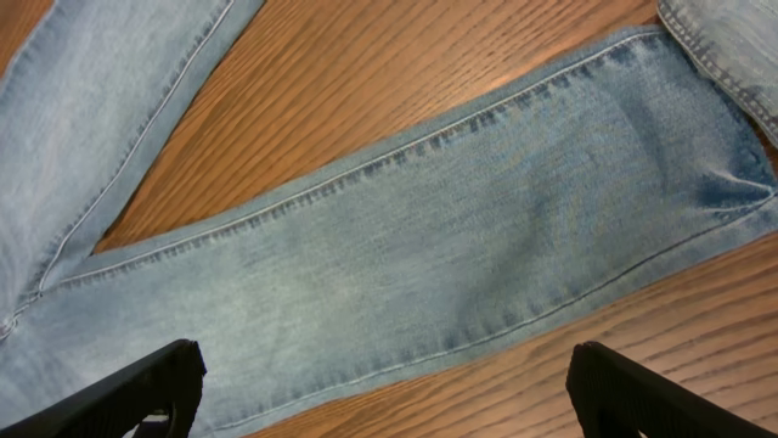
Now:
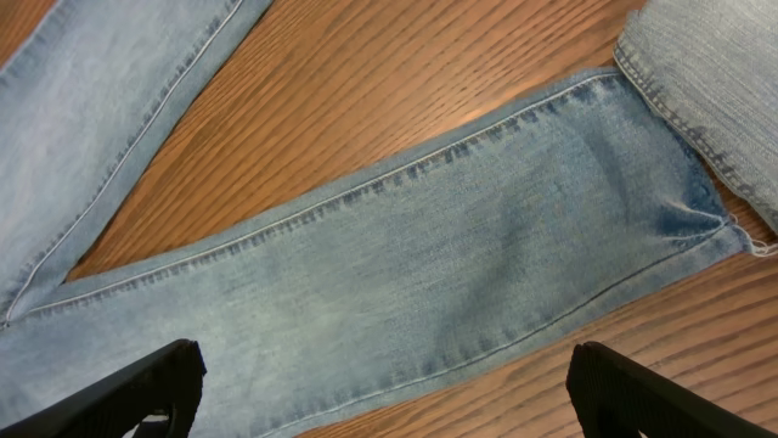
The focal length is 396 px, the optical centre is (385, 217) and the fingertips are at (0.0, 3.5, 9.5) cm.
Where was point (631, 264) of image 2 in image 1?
[667, 237]
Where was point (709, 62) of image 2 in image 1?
[768, 14]
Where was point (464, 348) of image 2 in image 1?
[488, 323]
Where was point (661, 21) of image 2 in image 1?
out of view
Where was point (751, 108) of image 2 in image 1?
out of view
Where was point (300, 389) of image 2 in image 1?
[321, 362]
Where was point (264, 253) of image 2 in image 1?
[284, 226]
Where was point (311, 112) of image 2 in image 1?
[331, 81]
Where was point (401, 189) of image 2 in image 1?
[424, 159]
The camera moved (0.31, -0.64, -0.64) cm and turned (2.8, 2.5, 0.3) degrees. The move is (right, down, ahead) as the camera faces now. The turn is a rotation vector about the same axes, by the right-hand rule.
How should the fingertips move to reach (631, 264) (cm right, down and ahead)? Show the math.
In image 1: (667, 237)
Lens distortion: small
Without the rotation = (667, 237) rotated by (-2.8, -2.5, -0.3) degrees = (643, 254)
Disparity in x = 643 − 631 = 12 px
Pixels from centre = 643 − 385 = 258 px
Depth = (focal length × move right − pixels from centre × move ahead) ÷ disparity = (396 × 0.31 − 258 × (-0.64)) ÷ 12 = (122.76 − (-165.12)) ÷ 12 = 287.88 ÷ 12 = 24.0 cm
Right of the camera ≈ 15.1 cm
Down from the camera ≈ 2.9 cm
Offset = (right, down, depth) − fingertips = (15.1, 2.9, 24.0) − (0.0, 3.5, 9.5) = (15.1, -0.6, 14.5) cm
Is that point where the fingertips would close? no
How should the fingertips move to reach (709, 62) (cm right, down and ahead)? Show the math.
In image 1: (768, 14)
Lens distortion: small, but there's too little parallax to triangulate reliably
Estimated depth ≈ 19.5 cm
Right of the camera ≈ 16.2 cm
Down from the camera ≈ -7.7 cm
Offset = (right, down, depth) − fingertips = (16.2, -7.7, 19.5) − (0.0, 3.5, 9.5) = (16.2, -11.2, 10.0) cm
Is that point where the fingertips would close? no
